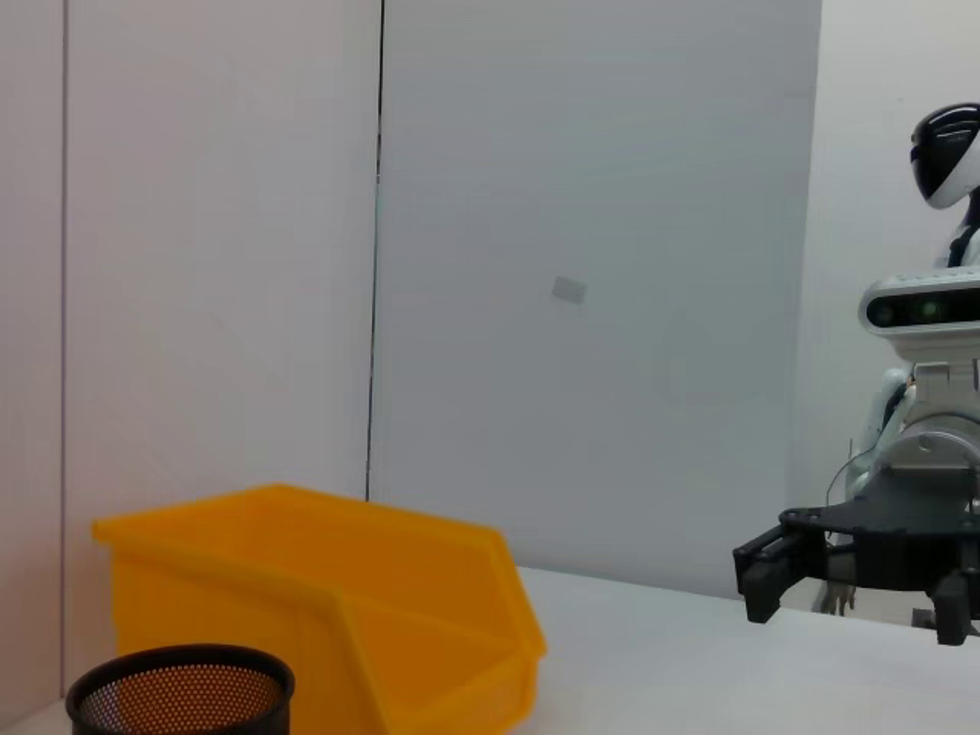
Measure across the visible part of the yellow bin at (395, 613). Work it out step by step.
Physical span ≈ 23.2 cm
Edge pixels: (114, 610), (532, 610)
Span in the image = 532 - 114 = 418 px
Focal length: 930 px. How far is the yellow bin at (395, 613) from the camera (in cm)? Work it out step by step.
Depth = focal length × physical span / span in the image = 930 × 23.2 / 418 = 51.6 cm
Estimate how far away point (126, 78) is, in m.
0.588
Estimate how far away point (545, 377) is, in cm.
87.1
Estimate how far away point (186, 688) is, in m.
0.395
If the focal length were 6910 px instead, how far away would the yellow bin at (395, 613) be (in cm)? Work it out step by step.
Depth = focal length × physical span / span in the image = 6910 × 23.2 / 418 = 383.5 cm
